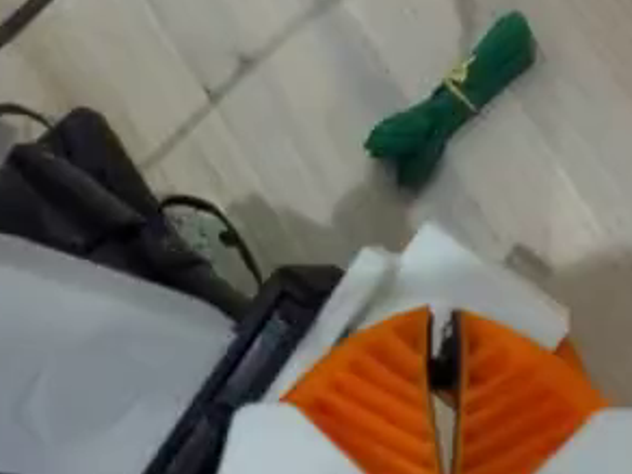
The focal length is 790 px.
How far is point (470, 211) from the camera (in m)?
0.407
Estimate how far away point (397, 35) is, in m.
0.413
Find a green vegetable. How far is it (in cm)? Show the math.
Position in the image: (451, 96)
Edges: (389, 165), (530, 25)
Size in pixels = sqrt((530 - 389)^2 + (165 - 25)^2) = 199 px
Physical size: about 9.6 cm
Depth = focal length * physical size / size in pixels = 790 * 9.6 / 199 = 38.1 cm
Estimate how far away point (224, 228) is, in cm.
43.7
